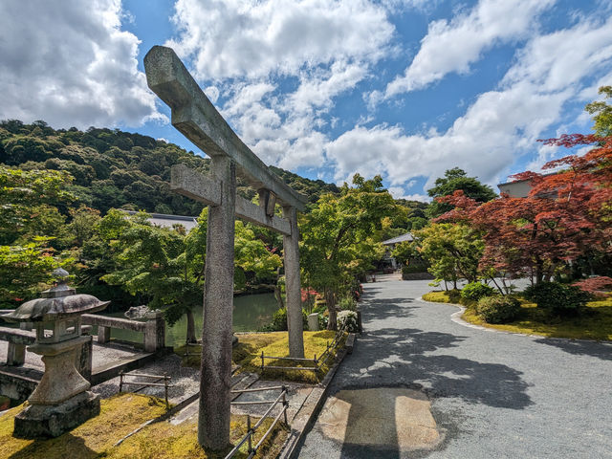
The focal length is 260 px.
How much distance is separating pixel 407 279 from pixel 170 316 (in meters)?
29.8

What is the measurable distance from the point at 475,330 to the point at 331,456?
9148 mm

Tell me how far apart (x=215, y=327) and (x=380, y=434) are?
136 inches

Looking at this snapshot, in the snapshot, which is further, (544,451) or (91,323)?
(91,323)

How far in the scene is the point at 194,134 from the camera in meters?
3.86

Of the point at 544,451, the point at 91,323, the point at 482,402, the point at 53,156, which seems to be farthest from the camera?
the point at 53,156

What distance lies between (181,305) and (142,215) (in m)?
3.69

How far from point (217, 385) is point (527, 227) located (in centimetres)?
1191

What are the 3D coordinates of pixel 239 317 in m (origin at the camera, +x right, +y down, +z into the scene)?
(-5.58, 7.43, 21.91)

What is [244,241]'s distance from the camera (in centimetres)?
957

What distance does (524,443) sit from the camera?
4.15 meters

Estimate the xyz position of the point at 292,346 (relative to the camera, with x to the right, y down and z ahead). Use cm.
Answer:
(-40, 334, 743)

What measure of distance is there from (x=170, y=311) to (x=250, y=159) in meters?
6.85

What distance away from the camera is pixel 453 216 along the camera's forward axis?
1154 centimetres

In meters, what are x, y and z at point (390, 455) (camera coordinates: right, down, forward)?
(1.31, 3.50, 4.04)

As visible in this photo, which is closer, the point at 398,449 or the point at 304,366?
the point at 398,449

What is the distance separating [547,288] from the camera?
10289mm

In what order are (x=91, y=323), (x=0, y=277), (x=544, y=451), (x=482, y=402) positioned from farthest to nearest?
(x=91, y=323), (x=0, y=277), (x=482, y=402), (x=544, y=451)

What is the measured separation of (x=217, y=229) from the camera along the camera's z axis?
4145mm

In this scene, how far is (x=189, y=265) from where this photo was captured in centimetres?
932

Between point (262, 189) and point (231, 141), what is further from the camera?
point (262, 189)

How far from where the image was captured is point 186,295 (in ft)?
30.1

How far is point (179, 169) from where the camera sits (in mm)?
3418
